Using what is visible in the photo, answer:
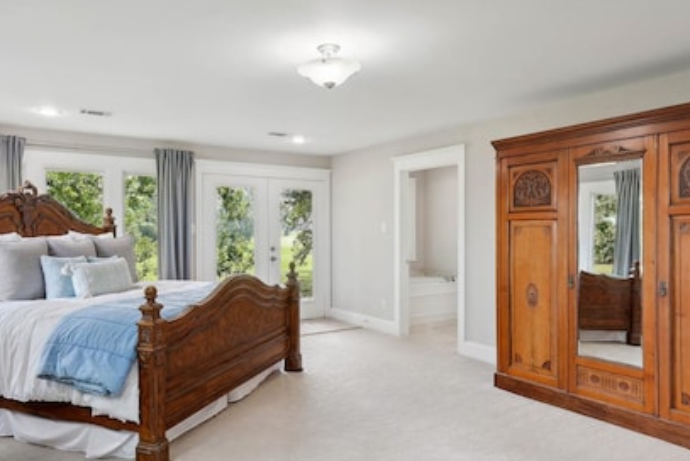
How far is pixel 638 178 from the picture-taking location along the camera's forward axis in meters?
3.58

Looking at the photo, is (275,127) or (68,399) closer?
(68,399)

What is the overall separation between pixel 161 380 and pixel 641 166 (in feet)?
10.8

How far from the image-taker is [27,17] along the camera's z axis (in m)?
2.65

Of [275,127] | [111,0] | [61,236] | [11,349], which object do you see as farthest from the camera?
[275,127]

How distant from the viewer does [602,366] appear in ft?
12.2

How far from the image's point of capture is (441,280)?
779cm

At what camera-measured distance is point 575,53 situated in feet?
11.0

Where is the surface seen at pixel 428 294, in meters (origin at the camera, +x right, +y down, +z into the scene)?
(1.16, 0.91, 7.48)

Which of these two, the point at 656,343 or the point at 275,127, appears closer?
the point at 656,343

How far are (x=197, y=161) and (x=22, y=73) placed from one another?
2926mm

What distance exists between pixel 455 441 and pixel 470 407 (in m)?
0.68

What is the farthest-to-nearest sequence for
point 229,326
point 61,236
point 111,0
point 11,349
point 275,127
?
point 275,127 > point 61,236 > point 229,326 > point 11,349 > point 111,0

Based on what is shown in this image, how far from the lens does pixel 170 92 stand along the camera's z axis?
4113mm

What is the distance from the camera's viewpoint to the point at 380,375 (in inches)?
184

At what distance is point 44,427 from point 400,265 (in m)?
4.27

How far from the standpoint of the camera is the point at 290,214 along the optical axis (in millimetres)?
7333

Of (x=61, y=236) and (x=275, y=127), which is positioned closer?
(x=61, y=236)

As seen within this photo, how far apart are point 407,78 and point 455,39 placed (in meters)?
0.79

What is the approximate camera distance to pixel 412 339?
6.23m

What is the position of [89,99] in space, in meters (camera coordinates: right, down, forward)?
(-2.17, -1.11, 4.28)

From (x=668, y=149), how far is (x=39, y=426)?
4241mm

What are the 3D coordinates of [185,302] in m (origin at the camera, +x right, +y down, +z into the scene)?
(-1.12, 0.51, 3.59)
